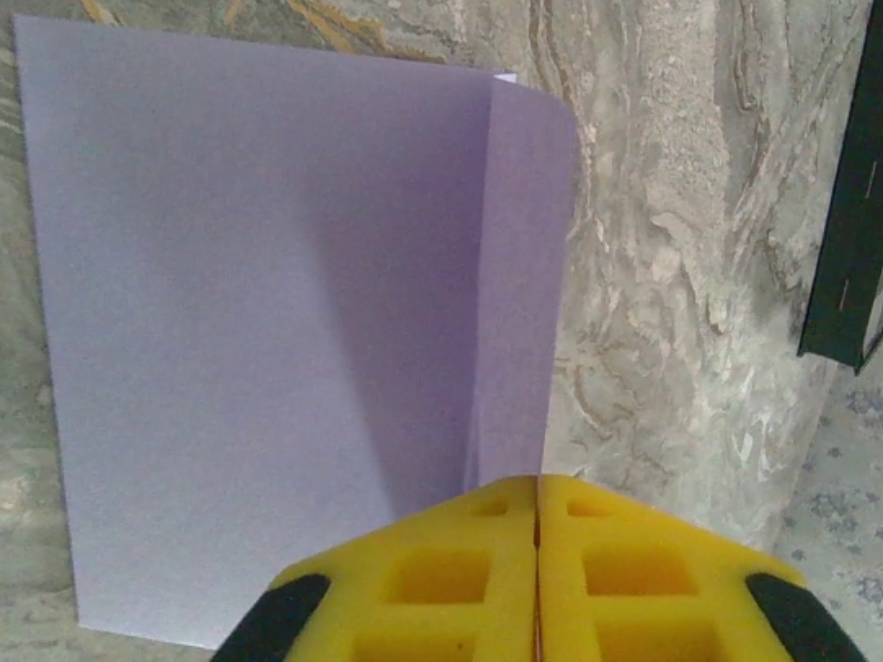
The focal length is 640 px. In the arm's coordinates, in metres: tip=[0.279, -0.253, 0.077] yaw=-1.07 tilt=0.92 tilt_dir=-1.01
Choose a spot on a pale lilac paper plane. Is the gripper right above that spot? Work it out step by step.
Pale lilac paper plane: pixel (301, 247)
Going straight down, the gripper lands at: (323, 393)
Gap right in the image ≈ 0.001 m
Gap up in the image ≈ 0.029 m
Image right, in the arm's axes = (cos(yaw), sin(yaw)) = (cos(-1.07), sin(-1.07)) = (0.480, -0.877)
Image up, in the arm's axes = (-sin(yaw), cos(yaw)) = (0.877, 0.480)
Move = gap right × image right + gap up × image up = 0.001 × (0.480, -0.877) + 0.029 × (0.877, 0.480) = (0.026, 0.013) m
Target = tip + move = (0.279, -0.253) + (0.026, 0.013) = (0.305, -0.240) m
Distance to move = √(0.026² + 0.013²) = 0.029 m
Lined up (within 0.02 m)? 0.029 ≥ 0.02, so no
